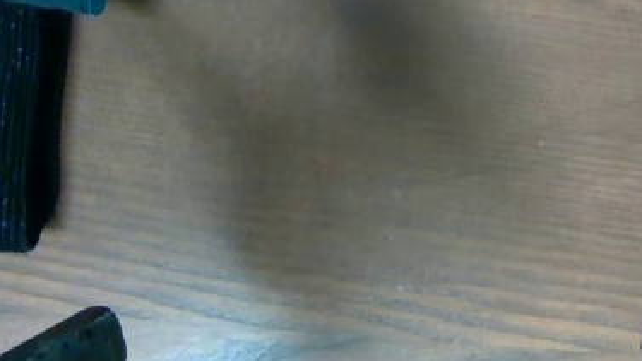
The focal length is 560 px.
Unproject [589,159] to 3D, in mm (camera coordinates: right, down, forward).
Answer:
(137, -10, 269)

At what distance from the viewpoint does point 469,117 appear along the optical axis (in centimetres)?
27.2

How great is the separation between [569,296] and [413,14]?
16.0cm

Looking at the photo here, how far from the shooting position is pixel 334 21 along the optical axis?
0.279m

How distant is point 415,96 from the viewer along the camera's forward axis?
273 mm

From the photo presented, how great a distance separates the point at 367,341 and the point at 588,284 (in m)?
0.110

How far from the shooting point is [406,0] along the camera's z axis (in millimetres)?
282

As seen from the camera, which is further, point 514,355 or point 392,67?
point 392,67

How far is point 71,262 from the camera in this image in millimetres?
258

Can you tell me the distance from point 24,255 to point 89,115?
67 millimetres

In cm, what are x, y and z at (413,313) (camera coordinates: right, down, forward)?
(4.3, 6.1, 25.6)

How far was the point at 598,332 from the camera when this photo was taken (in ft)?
0.839

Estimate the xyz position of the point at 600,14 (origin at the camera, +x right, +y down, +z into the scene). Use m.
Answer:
(0.152, -0.091, 0.282)

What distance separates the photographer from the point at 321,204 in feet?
0.865

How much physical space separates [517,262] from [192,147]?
0.163 m

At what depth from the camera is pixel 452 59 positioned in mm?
277

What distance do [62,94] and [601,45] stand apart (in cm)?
27.1

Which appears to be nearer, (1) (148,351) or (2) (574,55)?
(1) (148,351)

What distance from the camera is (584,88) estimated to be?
276 mm

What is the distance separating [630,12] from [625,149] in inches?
3.11
